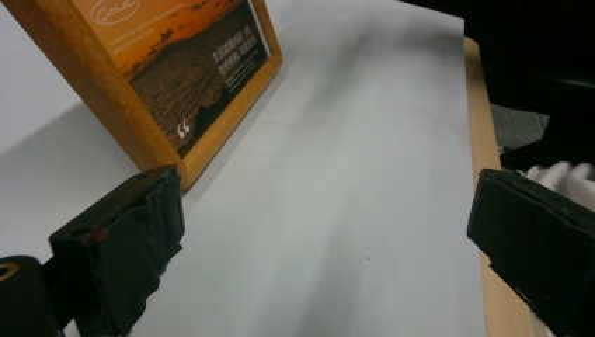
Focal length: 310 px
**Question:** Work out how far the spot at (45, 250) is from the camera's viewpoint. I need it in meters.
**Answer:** 0.149m

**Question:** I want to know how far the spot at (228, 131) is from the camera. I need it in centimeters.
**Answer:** 20.7cm

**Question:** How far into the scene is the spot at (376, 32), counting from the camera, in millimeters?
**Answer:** 381mm

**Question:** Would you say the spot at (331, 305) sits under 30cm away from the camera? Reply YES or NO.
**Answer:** YES

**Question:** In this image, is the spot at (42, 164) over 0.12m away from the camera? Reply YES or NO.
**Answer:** YES

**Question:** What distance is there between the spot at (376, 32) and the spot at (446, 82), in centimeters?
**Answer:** 11.5cm

